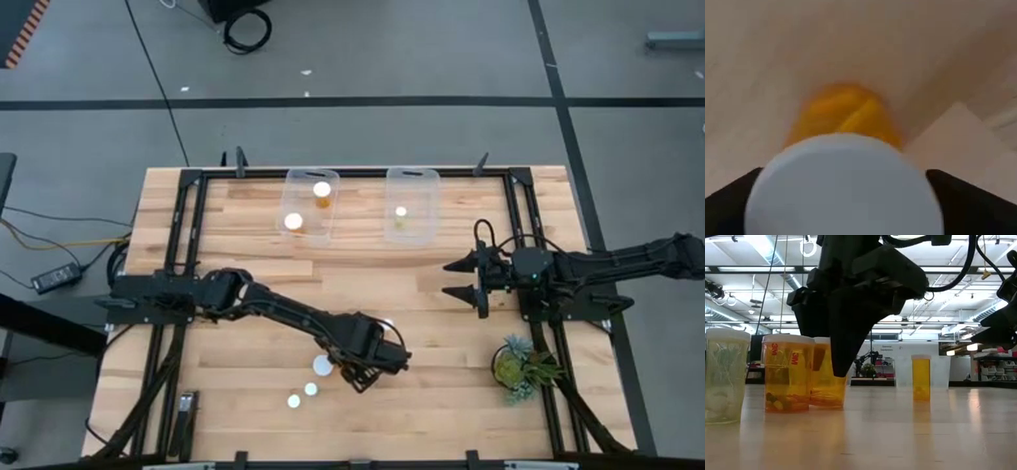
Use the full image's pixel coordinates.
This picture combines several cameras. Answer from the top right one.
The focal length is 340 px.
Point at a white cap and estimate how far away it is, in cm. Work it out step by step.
Location: (843, 220)
Edge pixels: (744, 221), (942, 221)
Apparent size = 942 - 744 = 198 px
Actual size ≈ 4.4 cm
Distance from the camera = focal length · actual size / apparent size = 340 · 4.4 / 198 = 7.6 cm
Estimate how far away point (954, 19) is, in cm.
11.7
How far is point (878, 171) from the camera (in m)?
0.073
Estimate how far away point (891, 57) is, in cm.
12.6
